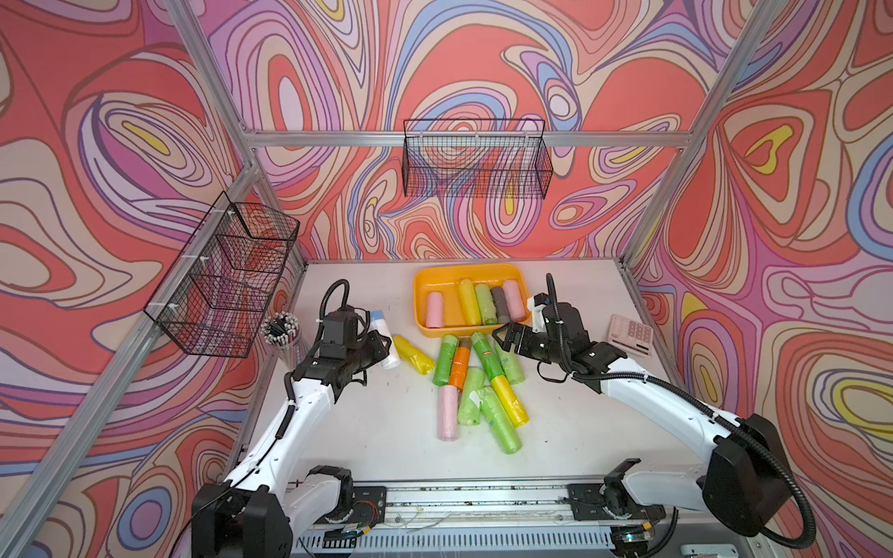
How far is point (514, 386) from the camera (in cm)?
91.5
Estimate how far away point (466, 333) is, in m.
0.983
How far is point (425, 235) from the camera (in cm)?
118.4
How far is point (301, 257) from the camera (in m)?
1.216
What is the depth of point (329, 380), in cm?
55.0
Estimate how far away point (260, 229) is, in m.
0.986
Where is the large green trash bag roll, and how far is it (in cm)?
(504, 432), 81.4 cm
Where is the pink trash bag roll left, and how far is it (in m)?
(448, 396), 0.868 m
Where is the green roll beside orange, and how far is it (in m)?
(446, 356), 0.948 m
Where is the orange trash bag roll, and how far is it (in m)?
(457, 378), 0.919 m
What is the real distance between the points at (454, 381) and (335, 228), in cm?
65.4
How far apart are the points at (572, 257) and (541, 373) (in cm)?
67.7
